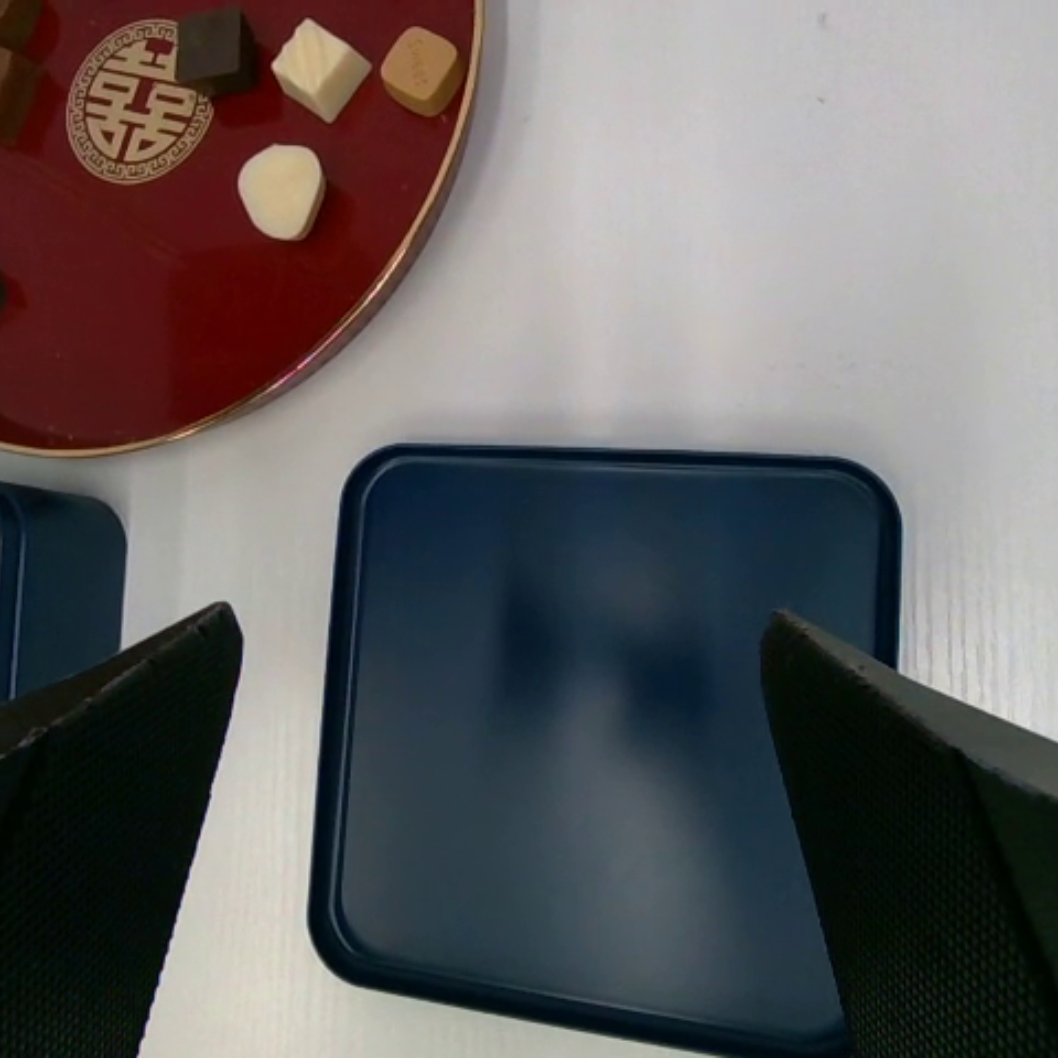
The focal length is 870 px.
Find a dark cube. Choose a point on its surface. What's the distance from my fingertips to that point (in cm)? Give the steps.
Where the fingertips would meet: pixel (496, 632), depth ≈ 14.9 cm
Dark cube: pixel (212, 38), depth ≈ 32.4 cm
Forward = object depth - fingertip depth = 32.4 - 14.9 = 17.5 cm
Right of the fingertips ≈ -11.1 cm
Down from the fingertips ≈ -20.3 cm
Total distance = √(forward² + right² + down²) = √(17.5² + (-11.1)² + (-20.3)²) = 29.0 cm
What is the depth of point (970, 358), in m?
0.274
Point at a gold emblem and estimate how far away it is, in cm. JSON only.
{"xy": [135, 122], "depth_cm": 34.9}
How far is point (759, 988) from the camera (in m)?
0.269
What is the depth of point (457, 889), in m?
0.293
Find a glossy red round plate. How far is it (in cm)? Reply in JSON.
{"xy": [153, 320], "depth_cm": 33.8}
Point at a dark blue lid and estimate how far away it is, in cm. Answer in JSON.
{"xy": [556, 827], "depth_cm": 28.8}
